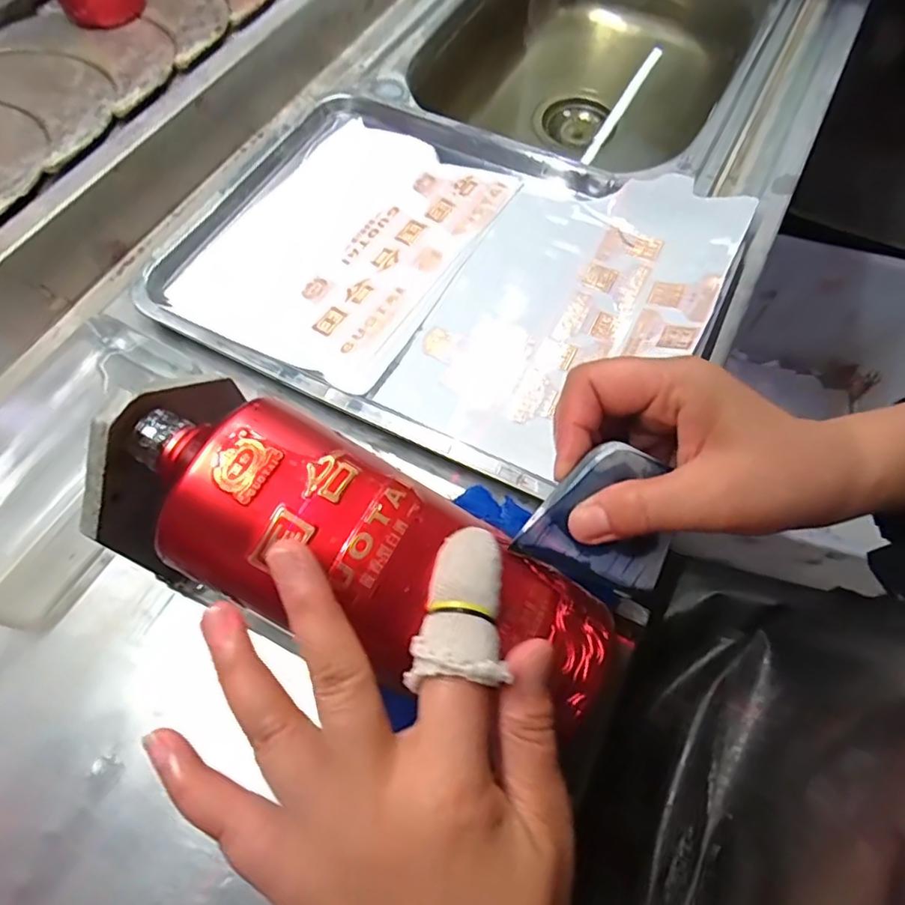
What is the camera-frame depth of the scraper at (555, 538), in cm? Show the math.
Edge pixels: (533, 513), (658, 579)
Actual size across the line of sight: about 6.0 cm
Size in pixels = sqrt((658 - 533)^2 + (579 - 513)^2) = 141 px
Focal length: about 580 px
Distance = focal length * actual size / size in pixels = 580 * 6.0 / 141 = 24.7 cm
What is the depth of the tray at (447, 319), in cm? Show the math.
Edge pixels: (262, 159), (698, 351)
Actual size across the line of sight: about 35.1 cm
Size in pixels = sqrt((698 - 262)^2 + (351 - 159)^2) = 476 px
Distance = focal length * actual size / size in pixels = 580 * 35.1 / 476 = 42.8 cm
